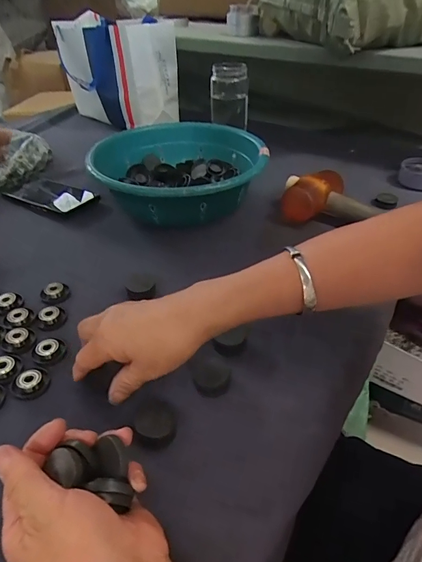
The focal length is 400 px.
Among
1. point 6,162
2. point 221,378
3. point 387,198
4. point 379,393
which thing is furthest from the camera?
point 379,393

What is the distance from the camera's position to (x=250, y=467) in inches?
12.38

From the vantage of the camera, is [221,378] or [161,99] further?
[161,99]

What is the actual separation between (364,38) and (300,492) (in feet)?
2.20

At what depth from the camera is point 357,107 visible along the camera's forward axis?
91.6cm

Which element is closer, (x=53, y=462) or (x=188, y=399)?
(x=53, y=462)

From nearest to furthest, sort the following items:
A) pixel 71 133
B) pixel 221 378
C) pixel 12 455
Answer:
1. pixel 12 455
2. pixel 221 378
3. pixel 71 133

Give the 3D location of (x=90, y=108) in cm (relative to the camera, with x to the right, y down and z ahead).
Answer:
(-30.3, -43.2, 100.0)

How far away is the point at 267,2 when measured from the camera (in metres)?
0.78

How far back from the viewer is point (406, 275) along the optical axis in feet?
1.06

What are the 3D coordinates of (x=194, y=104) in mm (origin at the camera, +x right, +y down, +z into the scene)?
(-47, -501, 1131)

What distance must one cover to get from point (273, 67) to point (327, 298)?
2.263ft

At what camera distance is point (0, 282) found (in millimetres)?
528

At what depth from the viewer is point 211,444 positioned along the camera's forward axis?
1.064ft

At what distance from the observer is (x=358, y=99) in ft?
2.89

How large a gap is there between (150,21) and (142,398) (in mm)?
835

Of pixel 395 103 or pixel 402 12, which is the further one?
pixel 395 103

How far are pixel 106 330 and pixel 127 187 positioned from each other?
0.843 ft

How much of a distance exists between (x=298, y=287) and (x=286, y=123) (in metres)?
0.81

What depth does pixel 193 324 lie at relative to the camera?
30.8 centimetres

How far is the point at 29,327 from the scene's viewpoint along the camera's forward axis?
0.42 m

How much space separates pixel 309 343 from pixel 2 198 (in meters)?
0.57

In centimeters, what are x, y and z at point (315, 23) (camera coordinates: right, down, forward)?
(17.4, -42.9, 66.2)
